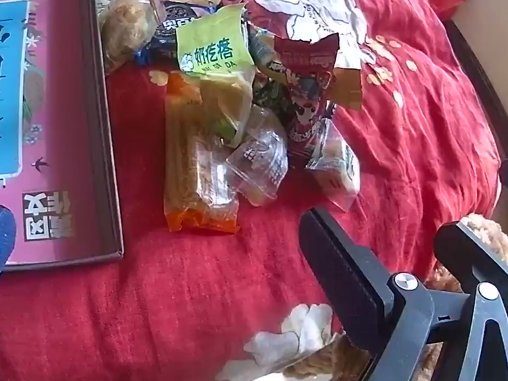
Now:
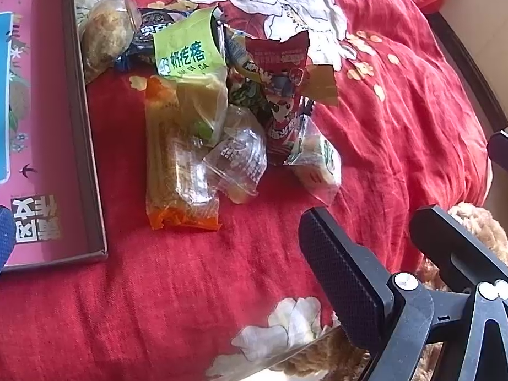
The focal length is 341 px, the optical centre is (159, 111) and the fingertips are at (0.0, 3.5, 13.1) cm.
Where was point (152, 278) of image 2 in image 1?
[166, 280]
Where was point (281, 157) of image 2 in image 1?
[301, 161]
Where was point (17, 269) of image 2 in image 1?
[26, 267]
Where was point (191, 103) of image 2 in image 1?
[215, 102]
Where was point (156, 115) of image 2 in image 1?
[177, 112]
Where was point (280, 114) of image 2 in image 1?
[304, 117]
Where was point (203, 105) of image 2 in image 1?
[228, 105]
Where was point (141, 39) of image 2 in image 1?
[163, 33]
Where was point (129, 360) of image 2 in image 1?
[138, 363]
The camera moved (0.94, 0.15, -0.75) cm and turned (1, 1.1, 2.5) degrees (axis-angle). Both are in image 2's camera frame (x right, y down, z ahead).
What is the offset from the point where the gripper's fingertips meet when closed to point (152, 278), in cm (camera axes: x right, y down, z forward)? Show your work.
Match in image 1: (166, 280)
Lens distortion: too large to triangulate
Estimated depth: about 18.8 cm
Right of the camera: about -0.4 cm
Down from the camera: about 10.1 cm
Offset = (right, down, depth) - fingertips = (-0.4, 10.1, 18.8) - (0.0, 3.5, 13.1) = (-0.4, 6.6, 5.7) cm
Between the fingers? no
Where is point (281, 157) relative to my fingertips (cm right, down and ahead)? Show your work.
Match in image 1: (301, 161)
Lens distortion: too large to triangulate
Estimated depth: about 22.9 cm
Right of the camera: about 8.6 cm
Down from the camera: about 3.3 cm
Offset = (right, down, depth) - fingertips = (8.6, 3.3, 22.9) - (0.0, 3.5, 13.1) = (8.6, -0.2, 9.8) cm
Between the fingers? no
